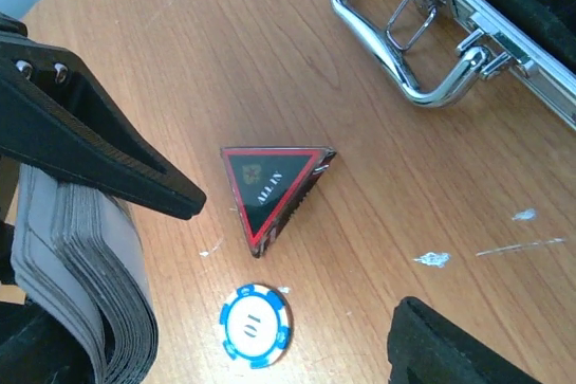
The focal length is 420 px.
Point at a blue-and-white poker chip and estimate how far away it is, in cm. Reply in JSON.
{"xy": [255, 318], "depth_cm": 20.7}
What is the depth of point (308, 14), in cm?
25.0
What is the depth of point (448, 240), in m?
0.173
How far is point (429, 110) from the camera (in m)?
0.194
